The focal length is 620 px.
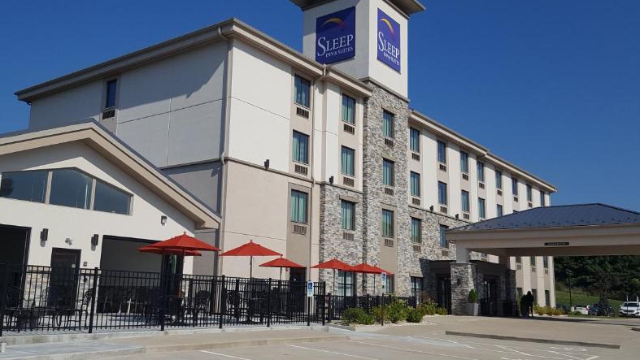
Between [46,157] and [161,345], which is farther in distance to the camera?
[46,157]

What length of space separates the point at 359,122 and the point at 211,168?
10.5 meters

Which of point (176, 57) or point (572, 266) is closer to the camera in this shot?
point (176, 57)

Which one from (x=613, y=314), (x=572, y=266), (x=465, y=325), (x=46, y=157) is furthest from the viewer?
(x=572, y=266)

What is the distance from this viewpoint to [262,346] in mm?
14937

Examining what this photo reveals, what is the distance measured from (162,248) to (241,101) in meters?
10.3

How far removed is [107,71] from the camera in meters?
30.9

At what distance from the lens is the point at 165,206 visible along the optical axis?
2264cm

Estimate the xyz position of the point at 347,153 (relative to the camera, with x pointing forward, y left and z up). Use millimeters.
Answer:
(32798, -1451, 1376)

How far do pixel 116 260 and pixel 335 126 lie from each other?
509 inches

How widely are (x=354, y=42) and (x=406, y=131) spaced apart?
641 centimetres

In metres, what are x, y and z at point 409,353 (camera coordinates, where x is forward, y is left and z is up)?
(15.37, -2.21, -4.28)

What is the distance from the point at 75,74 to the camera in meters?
32.0

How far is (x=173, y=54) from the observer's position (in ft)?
93.5

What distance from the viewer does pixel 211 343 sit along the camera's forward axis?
45.1ft

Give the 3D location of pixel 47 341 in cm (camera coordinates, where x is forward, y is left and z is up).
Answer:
(1259, 563, -334)

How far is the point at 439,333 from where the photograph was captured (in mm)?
22068

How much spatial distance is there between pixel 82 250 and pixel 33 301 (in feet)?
23.7

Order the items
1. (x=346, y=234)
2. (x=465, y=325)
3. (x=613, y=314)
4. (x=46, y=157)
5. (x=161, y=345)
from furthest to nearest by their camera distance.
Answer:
(x=613, y=314) > (x=346, y=234) > (x=465, y=325) > (x=46, y=157) > (x=161, y=345)

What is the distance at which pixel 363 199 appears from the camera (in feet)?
109

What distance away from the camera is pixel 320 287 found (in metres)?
21.1

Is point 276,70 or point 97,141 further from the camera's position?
point 276,70

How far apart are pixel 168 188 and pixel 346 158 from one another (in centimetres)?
1271
